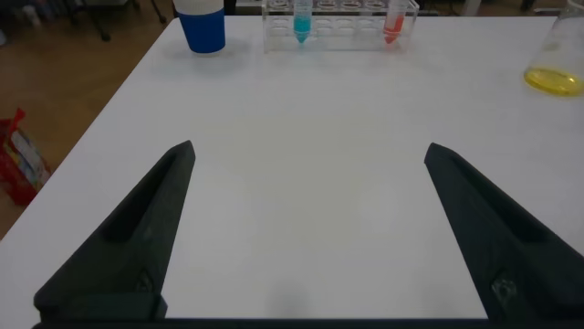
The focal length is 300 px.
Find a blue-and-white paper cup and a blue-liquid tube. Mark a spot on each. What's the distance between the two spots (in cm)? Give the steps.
Blue-and-white paper cup: pixel (202, 15), depth ~ 42.4 cm
Blue-liquid tube: pixel (303, 26), depth ~ 46.1 cm
Offset in the image plane ~ 14.9 cm
Depth offset = 46.1 - 42.4 = 3.7 cm
Total distance = sqrt(offset in the image plane**2 + depth offset**2) = sqrt(14.9**2 + 3.7**2) = 15.4 cm
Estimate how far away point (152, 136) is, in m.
0.341
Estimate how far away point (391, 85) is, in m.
0.419
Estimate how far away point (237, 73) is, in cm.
44.0
